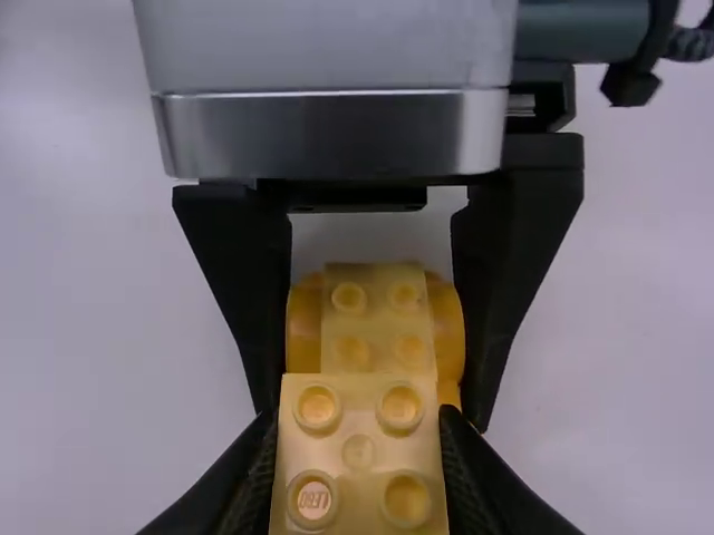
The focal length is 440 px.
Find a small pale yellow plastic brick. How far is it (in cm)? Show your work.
Location: (358, 463)
Opposite edges: (277, 454), (440, 454)
Apparent size = 440 - 277 = 163 px
Actual size ≈ 3.1 cm
Distance = focal length · actual size / apparent size = 440 · 3.1 / 163 = 8.4 cm
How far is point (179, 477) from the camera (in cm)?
13.7
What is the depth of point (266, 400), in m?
0.129
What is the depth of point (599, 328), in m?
0.173
